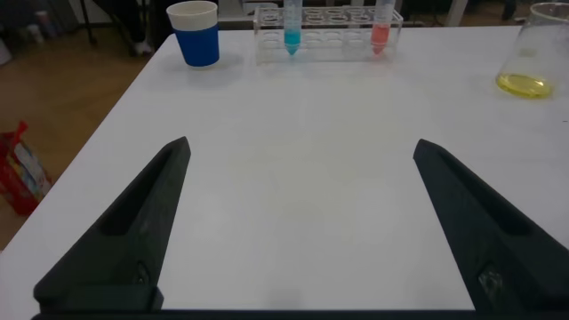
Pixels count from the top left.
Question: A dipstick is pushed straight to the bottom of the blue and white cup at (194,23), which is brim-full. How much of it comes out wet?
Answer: 0.080 m

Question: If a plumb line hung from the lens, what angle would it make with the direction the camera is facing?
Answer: 46°

